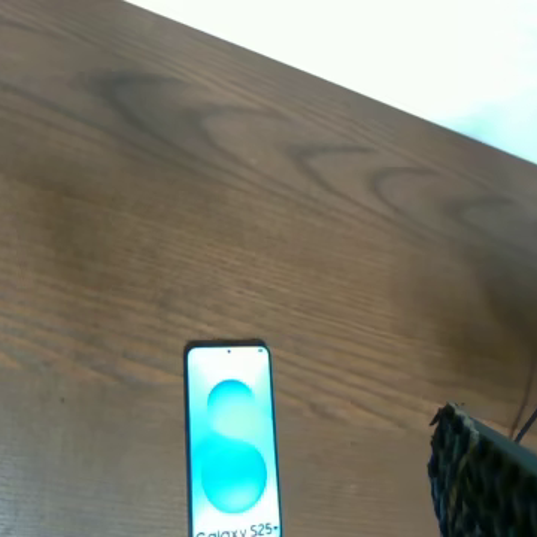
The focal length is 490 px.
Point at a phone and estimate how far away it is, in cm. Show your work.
Pixel: (228, 366)
Edge pixels: (186, 440), (274, 437)
Apparent span = √((274 − 186)² + (440 − 437)²) = 88 px
Actual span ≈ 7.3 cm
Depth = focal length × actual span ÷ apparent span = 490 × 7.3 ÷ 88 = 40.6 cm
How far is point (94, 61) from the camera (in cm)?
43.2
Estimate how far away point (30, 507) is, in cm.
33.3
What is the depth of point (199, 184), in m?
0.438
